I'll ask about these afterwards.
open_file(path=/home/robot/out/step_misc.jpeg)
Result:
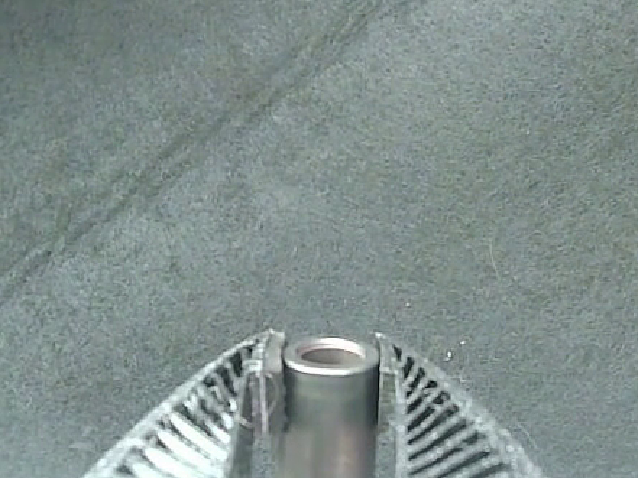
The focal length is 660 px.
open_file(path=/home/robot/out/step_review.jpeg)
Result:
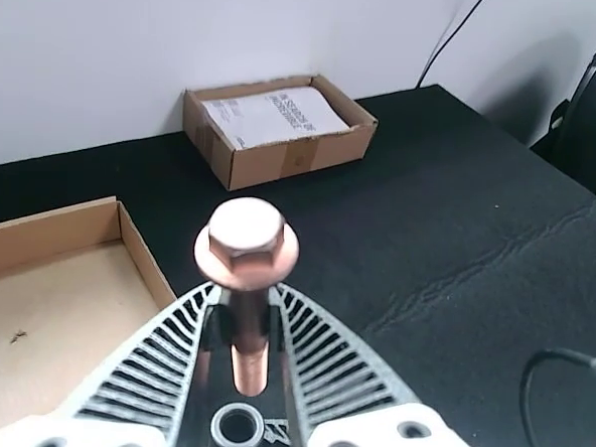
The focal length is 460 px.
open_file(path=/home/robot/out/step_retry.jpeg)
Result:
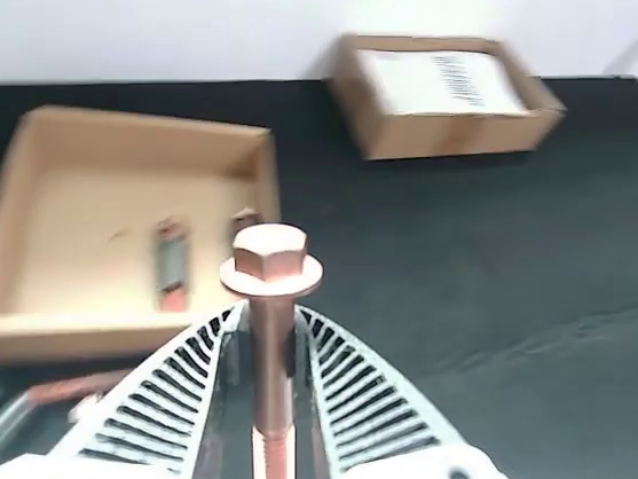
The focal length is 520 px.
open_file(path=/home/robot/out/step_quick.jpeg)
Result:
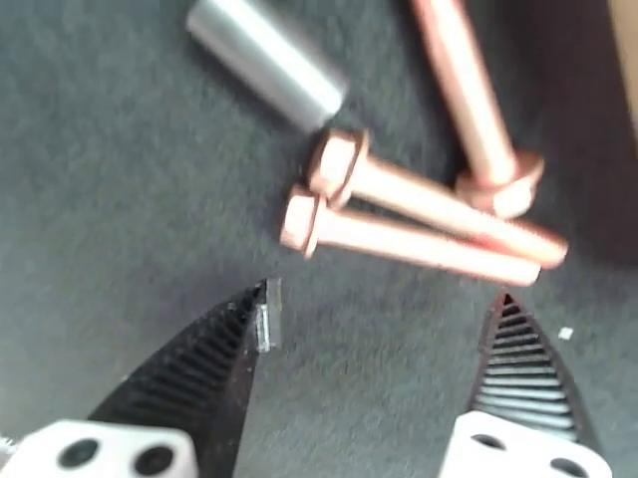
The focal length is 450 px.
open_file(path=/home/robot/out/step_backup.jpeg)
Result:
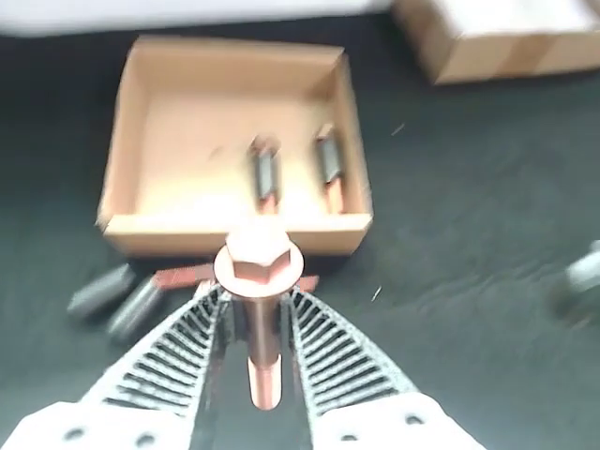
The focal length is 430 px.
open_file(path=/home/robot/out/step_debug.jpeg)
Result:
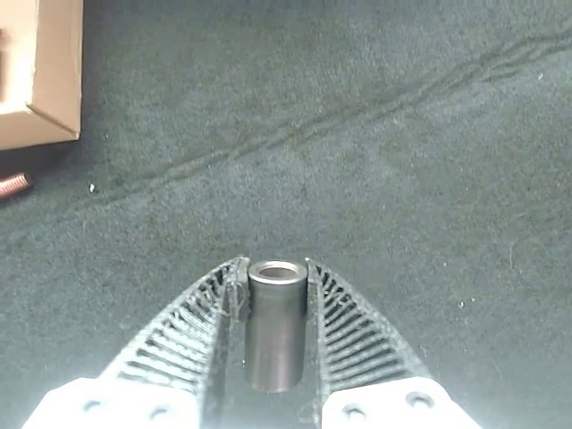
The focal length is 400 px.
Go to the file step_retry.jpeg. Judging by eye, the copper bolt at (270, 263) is ten centimetres from the camera.
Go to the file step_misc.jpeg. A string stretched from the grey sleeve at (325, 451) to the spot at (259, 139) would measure thirteen centimetres.
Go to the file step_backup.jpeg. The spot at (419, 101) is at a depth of thirty-five centimetres.
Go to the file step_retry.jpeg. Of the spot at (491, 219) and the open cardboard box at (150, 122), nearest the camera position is the open cardboard box at (150, 122).
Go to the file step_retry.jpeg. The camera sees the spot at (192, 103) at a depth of forty-one centimetres.
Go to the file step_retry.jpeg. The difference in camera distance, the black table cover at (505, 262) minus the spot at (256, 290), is twenty-nine centimetres.
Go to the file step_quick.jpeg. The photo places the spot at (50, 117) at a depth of thirteen centimetres.
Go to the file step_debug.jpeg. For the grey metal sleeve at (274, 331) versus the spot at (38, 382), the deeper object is the spot at (38, 382).
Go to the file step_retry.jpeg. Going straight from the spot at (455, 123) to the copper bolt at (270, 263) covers thirty-six centimetres.
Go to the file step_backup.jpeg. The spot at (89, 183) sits twenty-eight centimetres from the camera.
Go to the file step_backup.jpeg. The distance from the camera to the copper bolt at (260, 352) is thirteen centimetres.
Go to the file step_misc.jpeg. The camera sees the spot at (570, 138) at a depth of twenty centimetres.
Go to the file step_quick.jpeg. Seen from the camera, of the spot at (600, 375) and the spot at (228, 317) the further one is the spot at (600, 375).
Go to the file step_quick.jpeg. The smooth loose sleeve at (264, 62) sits eleven centimetres from the camera.
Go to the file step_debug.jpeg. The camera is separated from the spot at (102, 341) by twenty-two centimetres.
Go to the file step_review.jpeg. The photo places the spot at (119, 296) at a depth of thirty-three centimetres.
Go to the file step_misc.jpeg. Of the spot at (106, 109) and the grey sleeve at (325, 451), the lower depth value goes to the grey sleeve at (325, 451).
